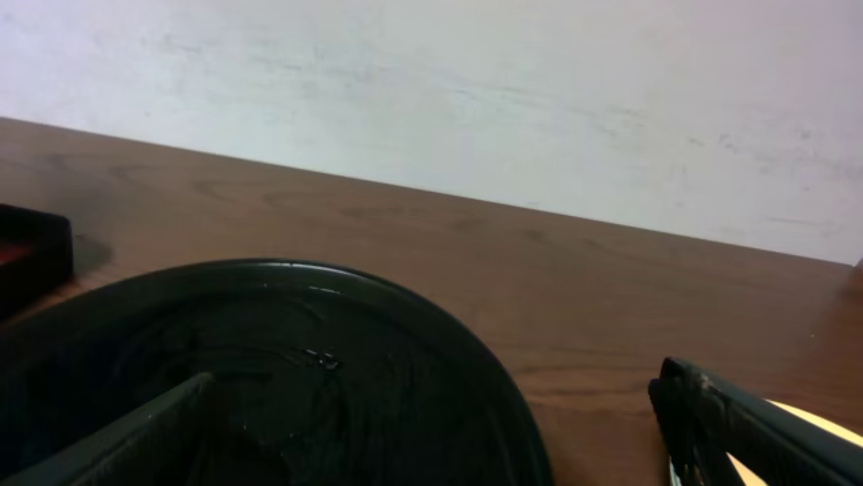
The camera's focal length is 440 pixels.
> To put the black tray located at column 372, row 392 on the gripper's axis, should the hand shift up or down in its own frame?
In the gripper's frame, the vertical direction toward the black tray located at column 372, row 392 is down.
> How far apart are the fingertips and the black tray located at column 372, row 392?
Around 228 millimeters to the black tray located at column 372, row 392.
